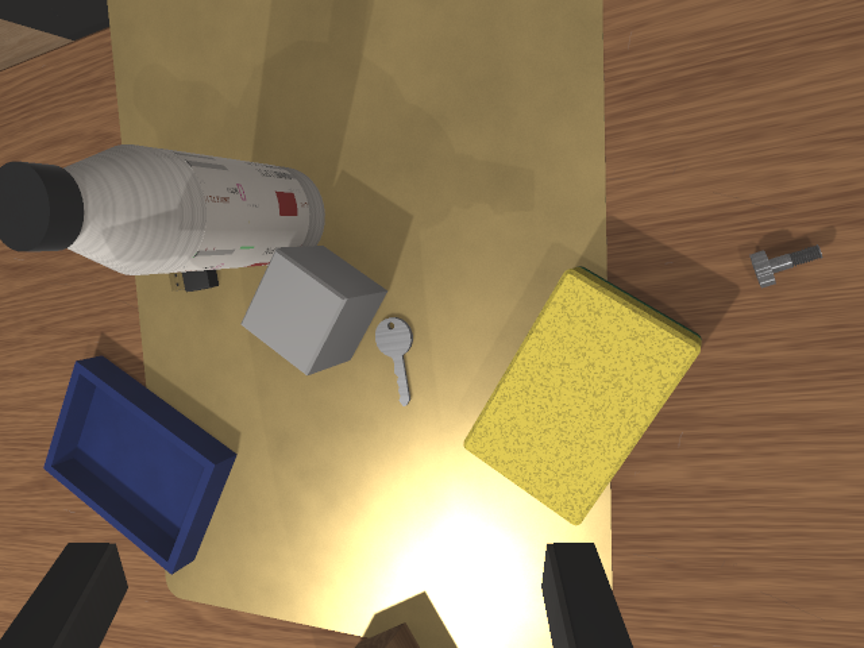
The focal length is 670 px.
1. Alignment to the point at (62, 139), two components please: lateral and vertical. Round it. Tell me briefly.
Go 0.21 m to the left and 0.01 m up.
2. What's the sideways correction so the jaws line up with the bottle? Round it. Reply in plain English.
0.08 m to the left to line up with the bottle.
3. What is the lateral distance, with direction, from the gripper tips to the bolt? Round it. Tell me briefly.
It comes to 0.16 m to the right.
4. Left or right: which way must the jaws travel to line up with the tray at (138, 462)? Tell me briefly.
Going by the photo, left.
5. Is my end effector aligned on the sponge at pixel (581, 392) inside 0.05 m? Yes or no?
No
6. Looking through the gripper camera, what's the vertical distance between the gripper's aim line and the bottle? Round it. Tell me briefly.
Target offset 0.02 m up.
